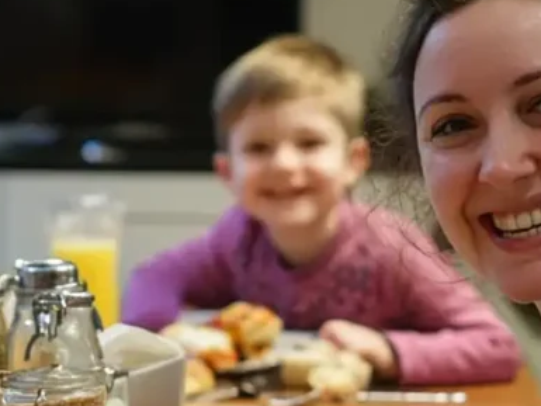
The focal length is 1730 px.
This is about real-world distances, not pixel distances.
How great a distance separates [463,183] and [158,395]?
0.39 m

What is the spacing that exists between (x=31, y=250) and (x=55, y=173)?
0.24 metres

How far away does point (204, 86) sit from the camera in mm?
5468

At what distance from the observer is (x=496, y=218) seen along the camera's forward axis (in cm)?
143

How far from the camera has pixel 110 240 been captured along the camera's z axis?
257 centimetres

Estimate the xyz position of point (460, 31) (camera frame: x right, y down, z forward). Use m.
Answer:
(0.15, -0.14, 1.42)

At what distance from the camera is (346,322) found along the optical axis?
2.36 m

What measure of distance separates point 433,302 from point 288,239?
0.35m

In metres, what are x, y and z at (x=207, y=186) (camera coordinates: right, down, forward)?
(-0.17, -0.05, 4.75)

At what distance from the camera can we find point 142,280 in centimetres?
265

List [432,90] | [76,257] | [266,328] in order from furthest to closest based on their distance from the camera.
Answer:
[76,257] → [266,328] → [432,90]

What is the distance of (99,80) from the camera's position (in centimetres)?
550

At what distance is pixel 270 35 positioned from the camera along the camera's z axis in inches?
214

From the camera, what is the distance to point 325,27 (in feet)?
18.5

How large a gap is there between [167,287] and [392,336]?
0.57 metres

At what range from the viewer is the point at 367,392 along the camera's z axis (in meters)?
2.07

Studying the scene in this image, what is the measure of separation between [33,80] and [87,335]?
4055 millimetres

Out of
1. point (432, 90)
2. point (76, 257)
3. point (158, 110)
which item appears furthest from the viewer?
point (158, 110)

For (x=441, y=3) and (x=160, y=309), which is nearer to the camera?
(x=441, y=3)

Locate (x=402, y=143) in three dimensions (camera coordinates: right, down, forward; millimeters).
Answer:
(129, -58, 1728)

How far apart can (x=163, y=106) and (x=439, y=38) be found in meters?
4.08

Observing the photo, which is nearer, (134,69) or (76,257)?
(76,257)

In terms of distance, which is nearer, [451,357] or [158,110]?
[451,357]
